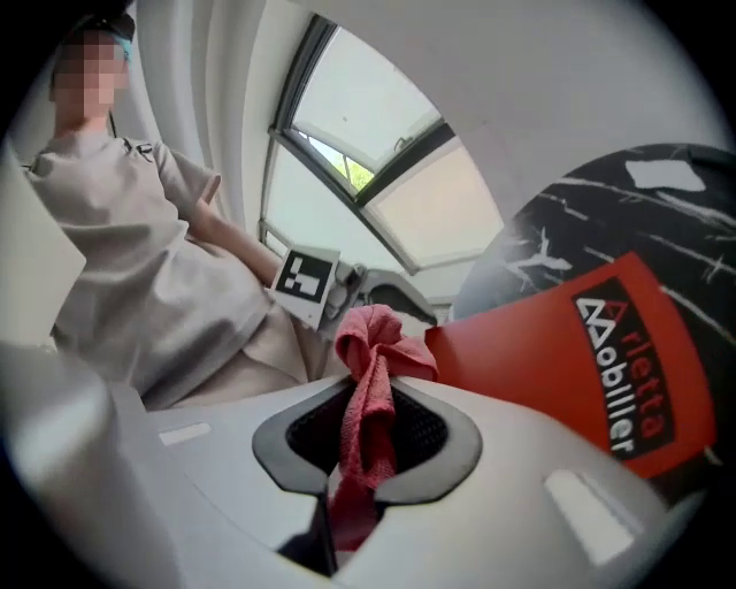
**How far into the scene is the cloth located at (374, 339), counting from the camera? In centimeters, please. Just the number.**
10.6

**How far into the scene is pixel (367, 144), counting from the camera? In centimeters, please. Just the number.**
108.7

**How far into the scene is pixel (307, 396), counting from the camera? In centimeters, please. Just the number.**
6.9

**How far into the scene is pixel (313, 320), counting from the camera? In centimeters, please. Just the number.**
18.2

